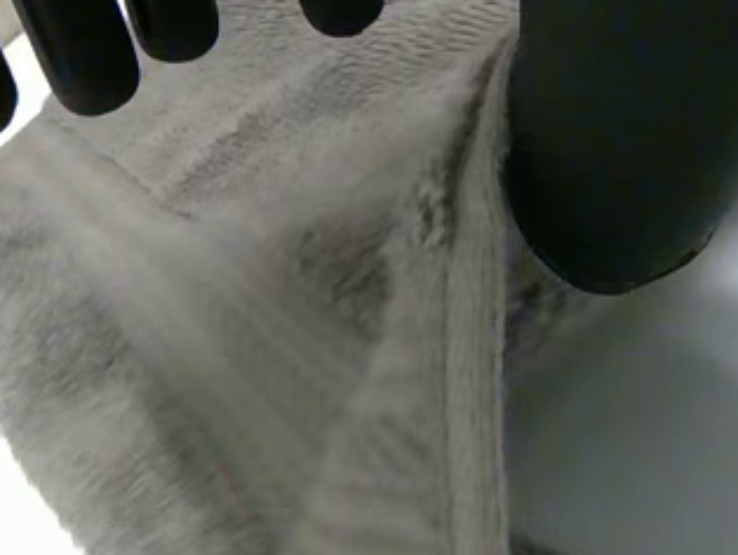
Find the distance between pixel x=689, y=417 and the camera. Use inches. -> I'd say 8.4 in.
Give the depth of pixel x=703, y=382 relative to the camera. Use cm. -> I'd estimate 21.7 cm.
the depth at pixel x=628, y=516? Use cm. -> 20.6 cm.
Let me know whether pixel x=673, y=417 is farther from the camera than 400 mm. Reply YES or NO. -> NO
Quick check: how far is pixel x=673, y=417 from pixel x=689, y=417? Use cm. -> About 0.3 cm apart.
